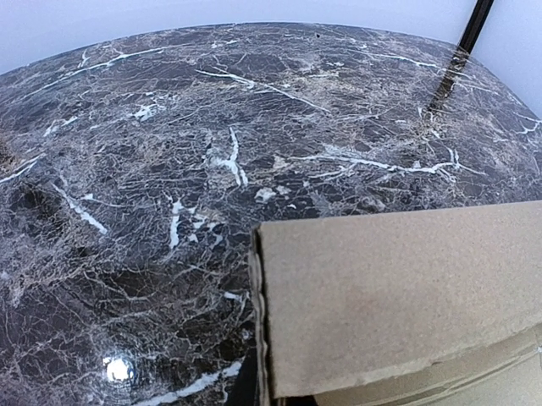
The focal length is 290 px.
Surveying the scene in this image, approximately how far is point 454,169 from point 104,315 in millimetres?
336

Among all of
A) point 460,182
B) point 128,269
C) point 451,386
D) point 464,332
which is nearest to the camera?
point 464,332

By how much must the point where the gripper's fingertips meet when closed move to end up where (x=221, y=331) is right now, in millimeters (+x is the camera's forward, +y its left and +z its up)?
(68, 28, -21)

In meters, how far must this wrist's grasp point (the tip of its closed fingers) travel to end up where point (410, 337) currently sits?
0.06

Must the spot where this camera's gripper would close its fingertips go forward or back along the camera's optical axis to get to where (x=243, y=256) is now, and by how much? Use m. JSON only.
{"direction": "forward", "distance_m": 0.098}

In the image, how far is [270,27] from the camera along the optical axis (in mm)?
428

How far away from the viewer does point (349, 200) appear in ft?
0.73

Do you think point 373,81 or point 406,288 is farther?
point 373,81

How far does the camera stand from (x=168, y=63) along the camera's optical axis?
0.34 m

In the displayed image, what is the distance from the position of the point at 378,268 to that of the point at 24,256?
239 millimetres

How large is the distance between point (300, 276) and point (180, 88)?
293 millimetres

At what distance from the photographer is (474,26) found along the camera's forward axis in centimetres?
51.8

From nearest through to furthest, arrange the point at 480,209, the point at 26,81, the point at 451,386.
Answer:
the point at 480,209 → the point at 451,386 → the point at 26,81

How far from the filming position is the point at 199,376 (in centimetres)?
14.3

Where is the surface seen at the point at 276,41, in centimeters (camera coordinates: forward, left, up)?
(39.2, -1.9, 24.5)

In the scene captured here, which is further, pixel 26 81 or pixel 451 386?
pixel 26 81

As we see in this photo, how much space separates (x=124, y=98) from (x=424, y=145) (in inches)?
13.15

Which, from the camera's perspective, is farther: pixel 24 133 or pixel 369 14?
pixel 369 14

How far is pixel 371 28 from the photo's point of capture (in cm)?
51.7

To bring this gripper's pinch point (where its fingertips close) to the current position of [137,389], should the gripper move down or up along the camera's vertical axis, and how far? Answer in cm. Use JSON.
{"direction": "down", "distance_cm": 5.3}

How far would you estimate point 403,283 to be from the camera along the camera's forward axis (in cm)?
6.4

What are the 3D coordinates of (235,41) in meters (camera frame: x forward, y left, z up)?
(0.382, 0.043, 0.240)

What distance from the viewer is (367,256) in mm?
72

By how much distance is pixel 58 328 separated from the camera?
14.6 cm

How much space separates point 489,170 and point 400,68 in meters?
0.22

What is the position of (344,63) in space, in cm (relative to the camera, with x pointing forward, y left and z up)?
(36.7, -11.3, 20.0)

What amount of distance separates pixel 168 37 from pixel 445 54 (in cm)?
53.9
